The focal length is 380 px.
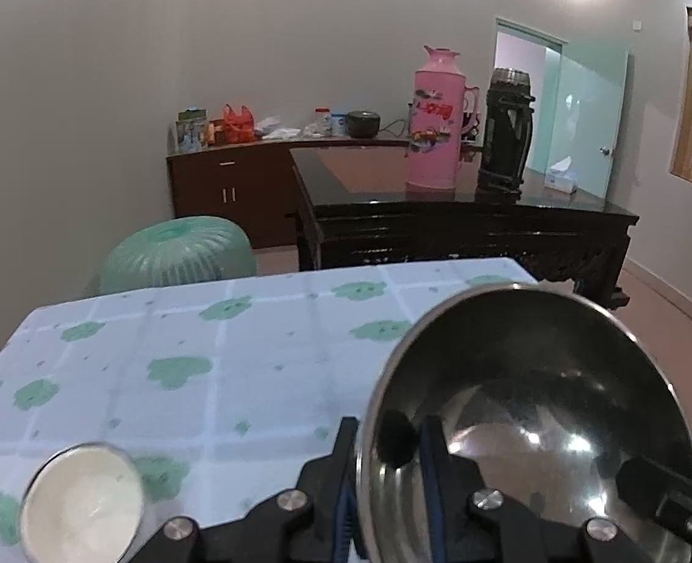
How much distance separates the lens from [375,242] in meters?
0.775

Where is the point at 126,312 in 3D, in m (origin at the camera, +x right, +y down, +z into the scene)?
(-0.290, 0.030, 0.433)

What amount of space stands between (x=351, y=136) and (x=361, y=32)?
0.883 meters

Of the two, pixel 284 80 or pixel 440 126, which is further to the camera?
pixel 284 80

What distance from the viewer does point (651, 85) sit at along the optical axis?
193.1 cm

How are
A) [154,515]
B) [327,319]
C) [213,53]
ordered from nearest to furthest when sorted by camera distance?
[154,515] → [327,319] → [213,53]

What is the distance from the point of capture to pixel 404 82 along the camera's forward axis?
265.3 centimetres

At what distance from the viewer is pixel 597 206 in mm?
905

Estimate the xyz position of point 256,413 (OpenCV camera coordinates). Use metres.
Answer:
(-0.075, 0.105, 0.287)

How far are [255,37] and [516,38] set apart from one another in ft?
7.334

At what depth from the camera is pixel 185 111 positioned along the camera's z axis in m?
2.247

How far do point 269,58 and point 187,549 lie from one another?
115.86 inches

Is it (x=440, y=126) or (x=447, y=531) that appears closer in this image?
(x=447, y=531)

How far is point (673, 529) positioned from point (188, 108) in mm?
2992

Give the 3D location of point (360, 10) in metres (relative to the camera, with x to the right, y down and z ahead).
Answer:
(0.034, -2.094, 2.334)

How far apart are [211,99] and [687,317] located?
3819mm

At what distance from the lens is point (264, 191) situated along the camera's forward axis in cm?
249.1

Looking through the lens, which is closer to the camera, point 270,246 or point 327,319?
point 327,319

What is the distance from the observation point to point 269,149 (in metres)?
2.387

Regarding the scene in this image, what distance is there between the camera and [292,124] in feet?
8.667

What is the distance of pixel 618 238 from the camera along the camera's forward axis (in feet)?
2.984

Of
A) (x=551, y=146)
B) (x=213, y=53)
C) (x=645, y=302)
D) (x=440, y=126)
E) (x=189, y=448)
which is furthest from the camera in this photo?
(x=551, y=146)

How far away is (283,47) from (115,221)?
1.810 metres
